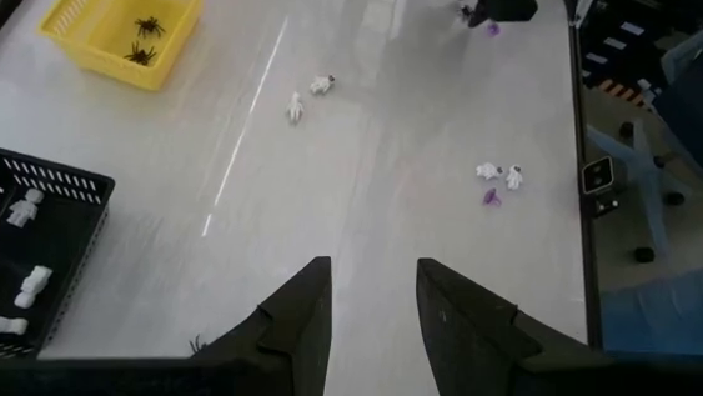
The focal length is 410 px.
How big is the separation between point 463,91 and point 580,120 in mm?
195

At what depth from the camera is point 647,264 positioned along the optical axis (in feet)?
5.467

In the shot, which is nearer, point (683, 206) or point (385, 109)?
point (385, 109)

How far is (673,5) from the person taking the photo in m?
0.752

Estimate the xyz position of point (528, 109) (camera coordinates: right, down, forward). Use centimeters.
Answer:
(25.5, -12.7, 58.9)

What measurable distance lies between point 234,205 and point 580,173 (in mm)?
470

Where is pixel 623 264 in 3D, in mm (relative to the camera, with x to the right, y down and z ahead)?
(1093, 266, 1638)

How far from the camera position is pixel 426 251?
45.8cm

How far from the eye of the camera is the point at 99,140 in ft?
1.307

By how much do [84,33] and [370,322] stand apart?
429mm

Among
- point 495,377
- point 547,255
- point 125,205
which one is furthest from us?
point 547,255

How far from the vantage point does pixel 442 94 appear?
0.551 metres

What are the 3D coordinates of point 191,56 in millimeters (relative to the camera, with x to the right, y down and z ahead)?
(-185, -163, 463)

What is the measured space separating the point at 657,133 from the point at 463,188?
1832 millimetres

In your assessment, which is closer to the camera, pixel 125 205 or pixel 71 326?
pixel 71 326

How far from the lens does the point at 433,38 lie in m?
0.586

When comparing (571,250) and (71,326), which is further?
(571,250)

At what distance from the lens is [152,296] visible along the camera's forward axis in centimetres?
36.1

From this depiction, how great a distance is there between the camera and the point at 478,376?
7.0 centimetres

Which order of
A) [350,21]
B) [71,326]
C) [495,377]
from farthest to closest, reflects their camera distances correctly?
[350,21] > [71,326] > [495,377]

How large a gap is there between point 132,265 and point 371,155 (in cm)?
27.8

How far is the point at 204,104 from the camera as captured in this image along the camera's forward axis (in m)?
0.446

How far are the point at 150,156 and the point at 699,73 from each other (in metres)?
1.599
